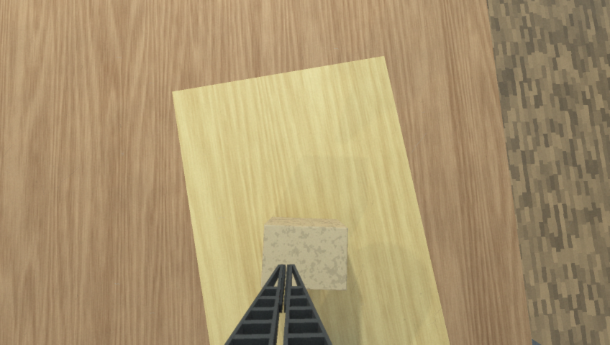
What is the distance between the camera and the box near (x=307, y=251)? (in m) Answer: Depth: 0.167 m.
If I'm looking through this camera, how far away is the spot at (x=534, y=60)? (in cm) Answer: Somewhere near 107.6 cm.
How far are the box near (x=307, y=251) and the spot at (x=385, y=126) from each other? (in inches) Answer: approx 5.9 in
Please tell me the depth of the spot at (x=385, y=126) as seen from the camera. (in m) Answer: About 0.229 m from the camera.
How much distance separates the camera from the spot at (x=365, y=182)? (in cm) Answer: 22.4 cm or so.
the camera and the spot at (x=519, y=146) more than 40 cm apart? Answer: yes
